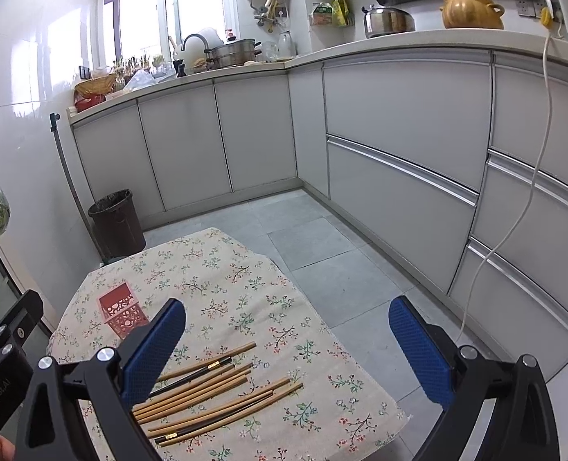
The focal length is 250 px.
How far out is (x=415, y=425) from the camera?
1.298ft

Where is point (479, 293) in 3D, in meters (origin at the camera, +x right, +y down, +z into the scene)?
(0.500, 0.162, 0.489)

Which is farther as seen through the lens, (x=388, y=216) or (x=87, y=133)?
(x=87, y=133)

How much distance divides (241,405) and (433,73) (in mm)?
767

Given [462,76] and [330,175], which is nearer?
[462,76]

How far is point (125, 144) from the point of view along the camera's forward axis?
105.9 cm

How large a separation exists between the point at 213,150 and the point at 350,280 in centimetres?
94.8

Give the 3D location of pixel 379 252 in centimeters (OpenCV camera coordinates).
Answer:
(38.6, 9.1, 96.2)

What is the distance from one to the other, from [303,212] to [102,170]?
1.123 metres

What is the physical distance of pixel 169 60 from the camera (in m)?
1.408

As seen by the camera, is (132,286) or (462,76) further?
(132,286)

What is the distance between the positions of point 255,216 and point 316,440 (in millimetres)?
1164

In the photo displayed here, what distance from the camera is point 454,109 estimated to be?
42.9 cm

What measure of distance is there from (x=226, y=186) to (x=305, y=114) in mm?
588

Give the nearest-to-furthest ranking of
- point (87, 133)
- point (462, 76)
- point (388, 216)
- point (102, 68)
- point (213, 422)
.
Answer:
point (213, 422)
point (462, 76)
point (388, 216)
point (87, 133)
point (102, 68)

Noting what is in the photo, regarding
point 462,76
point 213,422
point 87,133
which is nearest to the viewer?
point 213,422

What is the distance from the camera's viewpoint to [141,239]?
3.815 ft

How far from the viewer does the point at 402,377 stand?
51.8 centimetres

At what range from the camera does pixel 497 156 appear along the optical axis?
36.5cm

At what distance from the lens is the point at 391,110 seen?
0.626 meters

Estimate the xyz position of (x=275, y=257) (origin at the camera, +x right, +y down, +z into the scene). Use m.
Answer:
(-0.034, 0.108, 1.022)

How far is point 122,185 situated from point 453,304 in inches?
61.37

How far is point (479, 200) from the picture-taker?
44.3 centimetres
